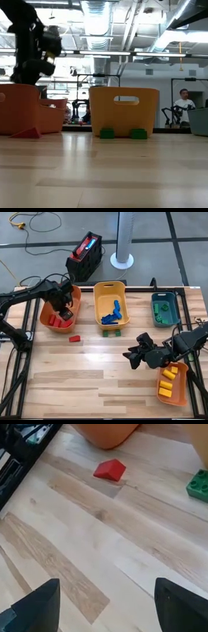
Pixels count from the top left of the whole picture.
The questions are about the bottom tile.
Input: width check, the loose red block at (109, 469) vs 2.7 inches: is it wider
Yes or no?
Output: No.
